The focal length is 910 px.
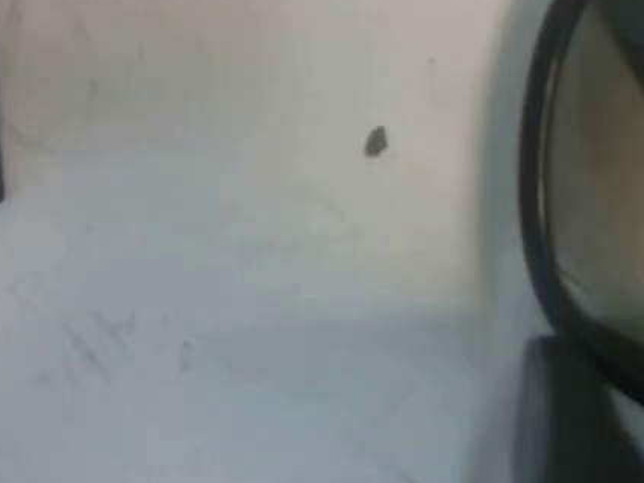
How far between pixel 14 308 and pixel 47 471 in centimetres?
2.9

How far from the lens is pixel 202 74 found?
0.138 m

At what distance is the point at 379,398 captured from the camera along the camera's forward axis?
14.5cm

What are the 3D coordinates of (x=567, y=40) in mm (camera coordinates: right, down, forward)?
(34, -28, 127)

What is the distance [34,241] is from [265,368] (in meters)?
0.043

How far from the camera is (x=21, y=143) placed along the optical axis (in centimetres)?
14.4

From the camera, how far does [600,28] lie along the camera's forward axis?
0.413ft

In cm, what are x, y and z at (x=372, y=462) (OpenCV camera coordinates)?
(0.8, 3.6, 14.7)

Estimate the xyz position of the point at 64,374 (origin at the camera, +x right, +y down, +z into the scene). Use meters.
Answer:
(-0.043, 0.022, 0.153)

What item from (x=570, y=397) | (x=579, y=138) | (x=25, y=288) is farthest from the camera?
(x=25, y=288)

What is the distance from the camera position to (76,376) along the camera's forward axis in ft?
0.501

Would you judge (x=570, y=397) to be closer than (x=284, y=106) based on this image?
Yes

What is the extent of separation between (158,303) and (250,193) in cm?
2.4

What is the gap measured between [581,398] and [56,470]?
9.7cm

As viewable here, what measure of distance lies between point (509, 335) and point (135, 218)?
6.1 centimetres

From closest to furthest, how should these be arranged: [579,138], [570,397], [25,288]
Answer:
[570,397] → [579,138] → [25,288]

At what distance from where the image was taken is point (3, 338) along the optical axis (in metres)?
0.153

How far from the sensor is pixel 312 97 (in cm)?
13.6

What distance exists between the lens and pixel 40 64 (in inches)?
5.59

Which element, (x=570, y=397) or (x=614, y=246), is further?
(x=614, y=246)

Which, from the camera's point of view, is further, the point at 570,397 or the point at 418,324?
the point at 418,324

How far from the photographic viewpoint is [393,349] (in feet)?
0.468
